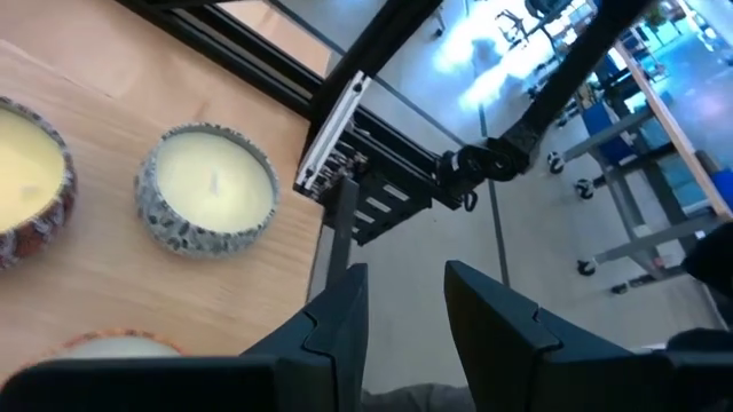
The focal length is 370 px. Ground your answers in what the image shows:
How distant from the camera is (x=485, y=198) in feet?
8.644

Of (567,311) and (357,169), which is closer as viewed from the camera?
(357,169)

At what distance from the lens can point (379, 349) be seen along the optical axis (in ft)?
4.836

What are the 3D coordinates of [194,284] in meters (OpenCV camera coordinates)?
(-0.083, 0.035, 0.175)

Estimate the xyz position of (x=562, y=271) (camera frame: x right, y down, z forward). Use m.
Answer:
(1.529, 0.488, 2.912)

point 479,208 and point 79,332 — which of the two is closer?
point 79,332

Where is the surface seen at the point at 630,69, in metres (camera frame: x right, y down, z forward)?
(2.663, -1.439, 3.737)

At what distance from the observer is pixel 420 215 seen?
206.3 cm

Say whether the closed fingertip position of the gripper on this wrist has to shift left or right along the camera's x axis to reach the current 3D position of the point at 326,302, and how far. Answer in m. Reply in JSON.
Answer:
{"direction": "left", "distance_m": 0.019}

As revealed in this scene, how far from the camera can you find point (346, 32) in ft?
8.555

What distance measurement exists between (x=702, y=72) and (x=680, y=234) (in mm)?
1770

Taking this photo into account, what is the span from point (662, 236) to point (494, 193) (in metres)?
1.488

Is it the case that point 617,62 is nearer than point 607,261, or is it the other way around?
point 607,261

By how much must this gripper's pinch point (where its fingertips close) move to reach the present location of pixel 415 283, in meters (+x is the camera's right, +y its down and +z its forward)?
(0.210, 0.333, 1.677)

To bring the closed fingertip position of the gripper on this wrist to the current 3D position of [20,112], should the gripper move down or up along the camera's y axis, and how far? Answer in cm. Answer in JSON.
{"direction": "up", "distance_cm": 5.4}

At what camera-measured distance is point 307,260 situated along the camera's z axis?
221mm

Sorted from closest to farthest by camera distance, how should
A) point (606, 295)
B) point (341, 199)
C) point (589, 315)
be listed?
point (341, 199)
point (589, 315)
point (606, 295)

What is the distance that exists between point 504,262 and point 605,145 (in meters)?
2.269

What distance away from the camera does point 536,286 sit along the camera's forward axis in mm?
2537

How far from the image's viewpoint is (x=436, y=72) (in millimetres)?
3244

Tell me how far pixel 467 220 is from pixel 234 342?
2287 millimetres

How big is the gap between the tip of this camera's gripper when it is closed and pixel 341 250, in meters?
0.094

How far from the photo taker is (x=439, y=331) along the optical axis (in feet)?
5.693

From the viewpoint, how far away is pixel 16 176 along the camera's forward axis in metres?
0.127

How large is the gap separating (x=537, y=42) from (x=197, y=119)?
18.229 feet

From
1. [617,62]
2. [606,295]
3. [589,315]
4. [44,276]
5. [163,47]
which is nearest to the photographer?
[44,276]

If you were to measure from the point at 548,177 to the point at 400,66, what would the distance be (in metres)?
1.913
